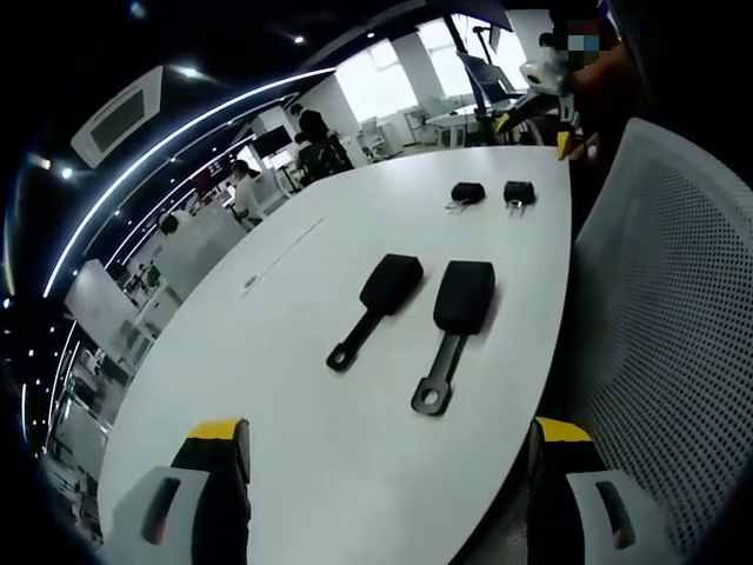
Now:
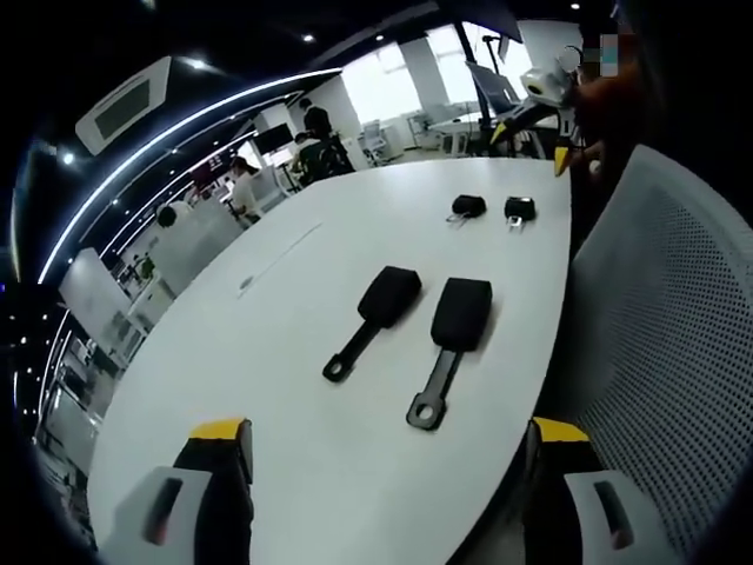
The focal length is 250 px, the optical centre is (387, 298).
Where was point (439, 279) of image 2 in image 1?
[440, 264]
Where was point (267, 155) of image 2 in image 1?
[267, 159]
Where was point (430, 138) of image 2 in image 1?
[428, 132]
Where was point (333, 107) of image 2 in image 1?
[329, 107]
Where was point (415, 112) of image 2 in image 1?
[412, 108]
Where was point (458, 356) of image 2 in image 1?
[462, 339]
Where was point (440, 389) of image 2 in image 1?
[445, 372]
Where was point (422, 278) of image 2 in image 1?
[424, 264]
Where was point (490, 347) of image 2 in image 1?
[494, 329]
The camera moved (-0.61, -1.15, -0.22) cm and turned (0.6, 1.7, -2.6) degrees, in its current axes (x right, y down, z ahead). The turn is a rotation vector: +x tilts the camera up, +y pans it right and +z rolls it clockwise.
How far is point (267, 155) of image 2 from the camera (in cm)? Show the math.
Match in image 1: (267, 159)
Lens distortion: too large to triangulate
Depth ~ 297.0 cm
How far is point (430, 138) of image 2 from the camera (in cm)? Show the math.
Match in image 1: (428, 132)
Lens distortion: too large to triangulate
Depth ~ 360.2 cm
